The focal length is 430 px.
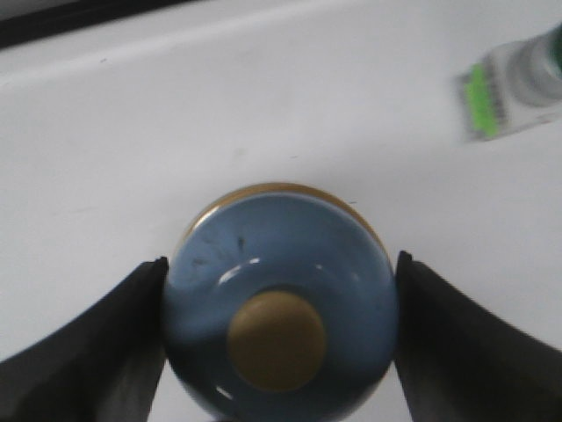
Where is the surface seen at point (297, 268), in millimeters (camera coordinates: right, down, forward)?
(3, 16, 89)

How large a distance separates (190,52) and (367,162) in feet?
0.363

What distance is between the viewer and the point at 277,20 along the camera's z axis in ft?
0.766

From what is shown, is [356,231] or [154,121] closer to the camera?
[356,231]

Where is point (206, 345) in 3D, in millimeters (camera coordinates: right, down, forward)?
(-16, 32, 90)

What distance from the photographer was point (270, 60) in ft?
0.760

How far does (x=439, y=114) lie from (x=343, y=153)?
0.181 ft

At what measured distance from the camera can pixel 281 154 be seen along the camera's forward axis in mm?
227

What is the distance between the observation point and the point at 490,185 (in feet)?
0.744

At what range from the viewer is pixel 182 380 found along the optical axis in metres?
0.095

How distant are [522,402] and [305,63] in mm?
195

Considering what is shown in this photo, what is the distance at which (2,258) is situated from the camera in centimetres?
21.7

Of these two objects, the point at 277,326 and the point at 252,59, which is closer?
the point at 277,326

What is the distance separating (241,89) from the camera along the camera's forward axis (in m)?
0.230

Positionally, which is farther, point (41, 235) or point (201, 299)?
point (41, 235)

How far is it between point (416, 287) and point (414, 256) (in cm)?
13.0

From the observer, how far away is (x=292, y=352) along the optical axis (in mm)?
86

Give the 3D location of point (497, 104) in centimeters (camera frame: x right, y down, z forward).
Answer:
(9.4, -3.8, 18.9)

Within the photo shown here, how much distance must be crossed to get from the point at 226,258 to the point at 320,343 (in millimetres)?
25

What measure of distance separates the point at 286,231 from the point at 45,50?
0.203 metres

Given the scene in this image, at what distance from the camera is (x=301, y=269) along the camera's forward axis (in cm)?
8.9
